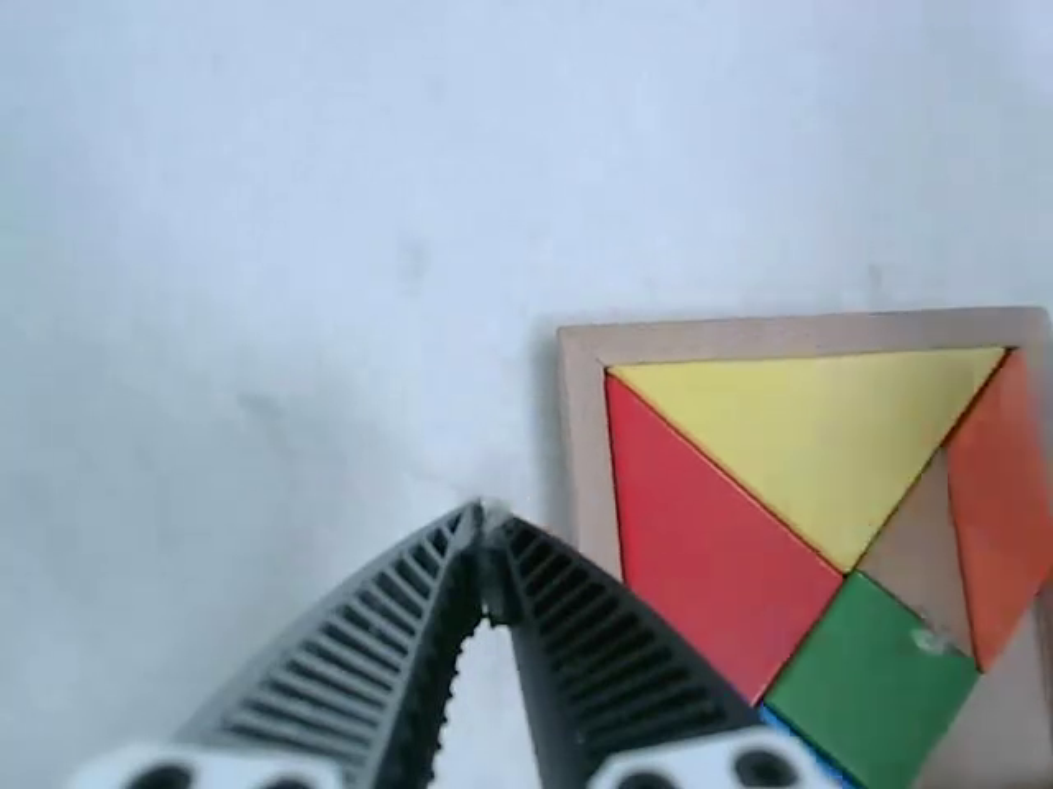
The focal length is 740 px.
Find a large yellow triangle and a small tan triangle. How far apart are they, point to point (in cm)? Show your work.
Large yellow triangle: at (828, 436), depth ≈ 16.2 cm
Small tan triangle: at (912, 558), depth ≈ 15.9 cm
Difference across the image ≈ 3.1 cm
Depth difference = 16.2 − 15.9 = 0.3 cm
Total distance = √(difference across the image² + depth difference²) = √(3.1² + 0.3²) = 3.1 cm
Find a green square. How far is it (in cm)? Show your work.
Location: (876, 697)
Edge pixels: (806, 640), (941, 734)
Size in pixels = √((941 − 806)² + (734 − 640)²) = 165 px
Physical size ≈ 3.4 cm
Distance from the camera = focal length × physical size / size in pixels = 740 × 3.4 / 165 = 15.2 cm
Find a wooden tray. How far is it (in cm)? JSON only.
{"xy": [999, 740], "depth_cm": 16.3}
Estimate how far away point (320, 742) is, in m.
0.082
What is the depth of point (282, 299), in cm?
16.6
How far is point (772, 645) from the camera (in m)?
0.154
